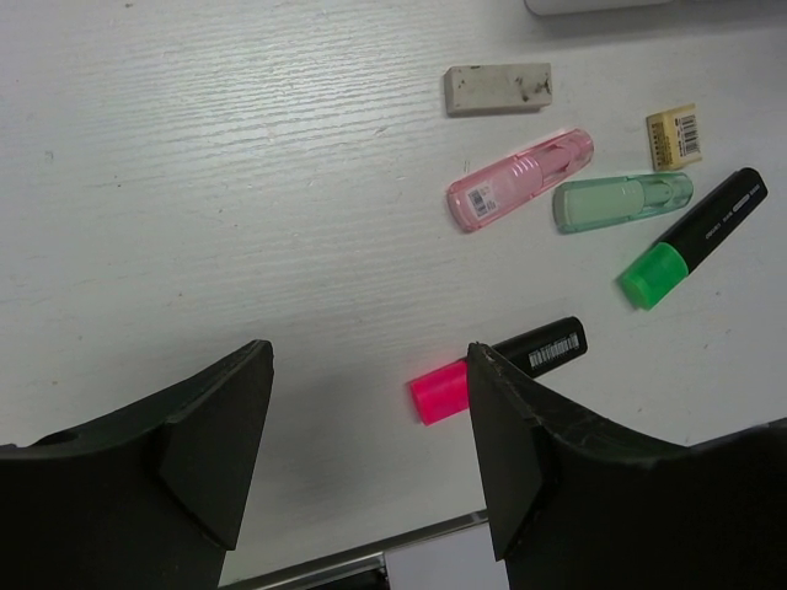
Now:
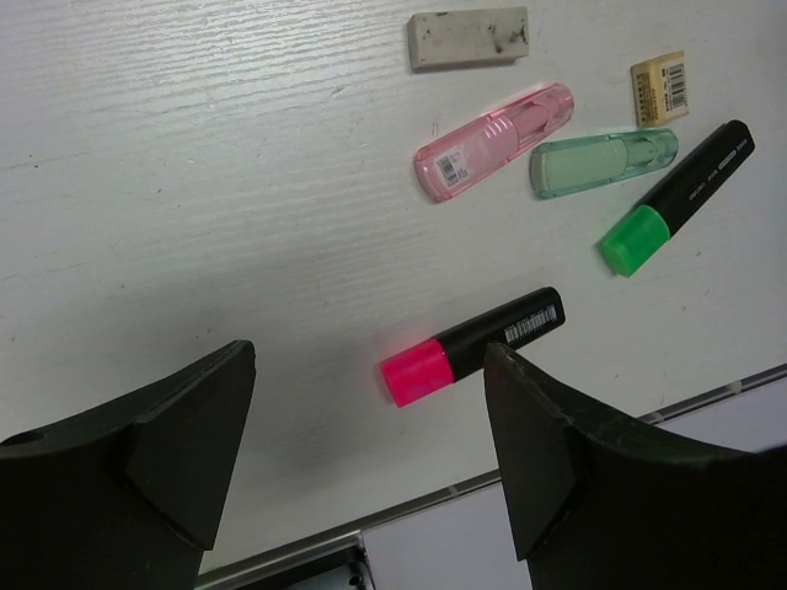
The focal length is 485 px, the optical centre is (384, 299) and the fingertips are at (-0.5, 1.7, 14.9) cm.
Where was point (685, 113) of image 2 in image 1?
[698, 159]
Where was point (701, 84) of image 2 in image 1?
[713, 134]
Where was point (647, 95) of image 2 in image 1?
[662, 142]
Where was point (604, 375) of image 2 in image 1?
[627, 408]
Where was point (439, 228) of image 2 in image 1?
[468, 256]
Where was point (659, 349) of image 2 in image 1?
[682, 385]
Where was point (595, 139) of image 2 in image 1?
[614, 180]
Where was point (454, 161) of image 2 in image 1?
[483, 194]
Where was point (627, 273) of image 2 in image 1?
[647, 306]
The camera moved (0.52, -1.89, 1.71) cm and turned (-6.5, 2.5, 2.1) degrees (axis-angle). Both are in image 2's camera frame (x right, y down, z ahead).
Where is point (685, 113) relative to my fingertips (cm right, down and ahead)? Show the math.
Same point in image 1: (698, 159)
Lens distortion: small
Corrected for the turn = (698, 159) rotated by (6.5, -2.5, -2.1) degrees = (675, 90)
Parallax in y = 90 - 113 = -23 px
Pixels from centre = 90 - 299 = -209 px
Depth = (focal length * move down - pixels from centre * move ahead) / parallax = (485 * (-1.89) - (-209) * 1.71) / (-23) = (-916.65 - (-357.39)) / (-23) = -559.26 / (-23) = 24.3 cm
Right of the camera ~ 15.3 cm
Down from the camera ~ -9.5 cm
From the fingertips = (right, down, depth) - fingertips = (15.3, -9.5, 24.3) - (-0.5, 1.7, 14.9) = (15.8, -11.2, 9.4) cm
Between the fingers? no
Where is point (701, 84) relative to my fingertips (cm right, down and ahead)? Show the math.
Same point in image 1: (713, 134)
Lens distortion: small
Corrected for the turn = (713, 134) rotated by (6.5, -2.5, -2.1) degrees = (690, 64)
Parallax in y = 64 - 84 = -20 px
Pixels from centre = 64 - 299 = -235 px
Depth = (focal length * move down - pixels from centre * move ahead) / parallax = (485 * (-1.89) - (-235) * 1.71) / (-20) = (-916.65 - (-401.85)) / (-20) = -514.8 / (-20) = 25.7 cm
Right of the camera ~ 17.1 cm
Down from the camera ~ -11.6 cm
From the fingertips = (right, down, depth) - fingertips = (17.1, -11.6, 25.7) - (-0.5, 1.7, 14.9) = (17.6, -13.3, 10.8) cm
Between the fingers? no
